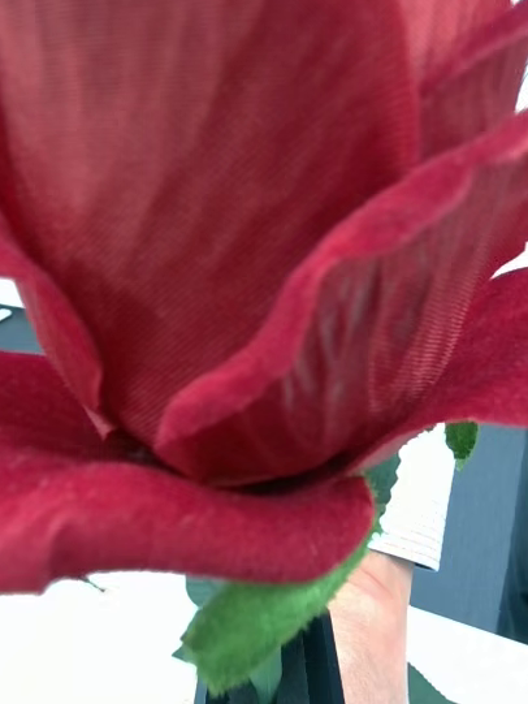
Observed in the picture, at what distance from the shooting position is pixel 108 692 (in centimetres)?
39.1

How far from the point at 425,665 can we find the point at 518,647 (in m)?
0.078

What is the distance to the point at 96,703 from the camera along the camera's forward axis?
38.5cm

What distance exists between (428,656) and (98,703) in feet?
0.862

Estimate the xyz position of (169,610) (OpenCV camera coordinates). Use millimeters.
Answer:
(-84, 232, 449)

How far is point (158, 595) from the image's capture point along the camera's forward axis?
0.463 metres

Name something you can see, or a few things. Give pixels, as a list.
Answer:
- red rose (233, 245)

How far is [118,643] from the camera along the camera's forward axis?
42.6 centimetres

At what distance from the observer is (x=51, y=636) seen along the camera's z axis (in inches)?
17.08

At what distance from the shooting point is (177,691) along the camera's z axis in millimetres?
390

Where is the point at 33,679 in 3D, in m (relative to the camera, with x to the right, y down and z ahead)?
(-0.187, 0.266, 0.403)

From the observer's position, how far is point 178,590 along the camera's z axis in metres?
0.467

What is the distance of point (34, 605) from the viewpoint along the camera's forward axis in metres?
0.461

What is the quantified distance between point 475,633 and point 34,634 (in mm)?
377
